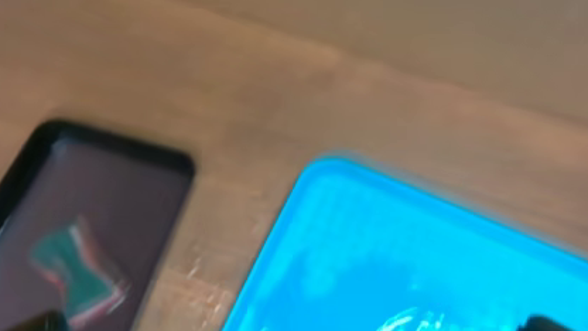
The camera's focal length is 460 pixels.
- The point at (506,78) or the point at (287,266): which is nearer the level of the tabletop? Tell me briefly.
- The point at (287,266) is lower.
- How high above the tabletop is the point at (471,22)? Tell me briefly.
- Its height is 97 mm.
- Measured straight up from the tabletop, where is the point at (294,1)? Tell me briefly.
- Its height is 47 mm.
